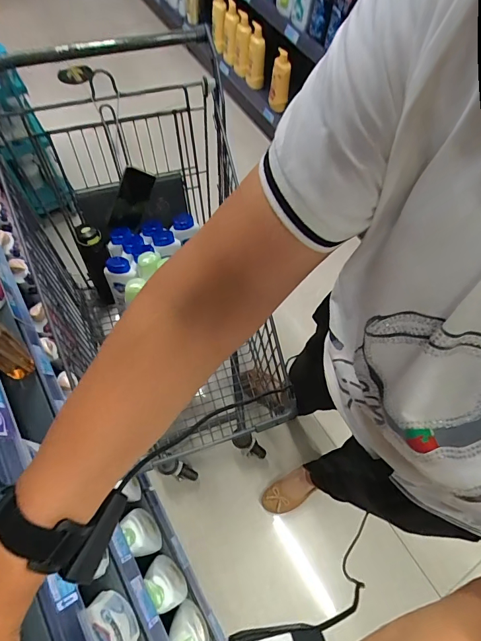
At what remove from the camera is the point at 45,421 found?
82.6 centimetres

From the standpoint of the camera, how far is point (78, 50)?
0.766 meters

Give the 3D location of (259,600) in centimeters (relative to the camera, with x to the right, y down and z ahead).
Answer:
(5.0, 74.8, 102.4)

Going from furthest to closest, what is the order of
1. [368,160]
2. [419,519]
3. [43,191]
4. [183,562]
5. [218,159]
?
[43,191] → [183,562] → [218,159] → [419,519] → [368,160]

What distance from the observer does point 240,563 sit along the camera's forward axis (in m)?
1.084

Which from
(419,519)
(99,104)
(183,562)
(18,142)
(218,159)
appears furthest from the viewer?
(18,142)

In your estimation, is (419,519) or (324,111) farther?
(419,519)

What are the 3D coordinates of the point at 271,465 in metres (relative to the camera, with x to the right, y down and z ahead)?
(0.099, 0.467, 1.235)

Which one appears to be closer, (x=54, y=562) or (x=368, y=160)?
(x=368, y=160)

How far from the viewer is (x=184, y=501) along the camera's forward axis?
113.9cm

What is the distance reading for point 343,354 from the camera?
42.0 cm

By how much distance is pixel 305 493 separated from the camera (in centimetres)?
118.4

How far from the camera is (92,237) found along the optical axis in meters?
0.890

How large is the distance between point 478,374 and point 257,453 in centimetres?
106.7

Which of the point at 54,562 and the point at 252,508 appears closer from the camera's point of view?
the point at 54,562

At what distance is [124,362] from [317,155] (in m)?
0.180

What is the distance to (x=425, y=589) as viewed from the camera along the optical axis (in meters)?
1.029

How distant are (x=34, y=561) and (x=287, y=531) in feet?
3.467

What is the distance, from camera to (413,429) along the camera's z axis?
291mm

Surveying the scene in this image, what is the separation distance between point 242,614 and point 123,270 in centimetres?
92.3

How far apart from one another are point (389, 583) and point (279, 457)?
440 mm

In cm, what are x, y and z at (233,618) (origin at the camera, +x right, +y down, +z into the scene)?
(-1.8, 76.5, 98.2)

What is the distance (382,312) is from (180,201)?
0.855m
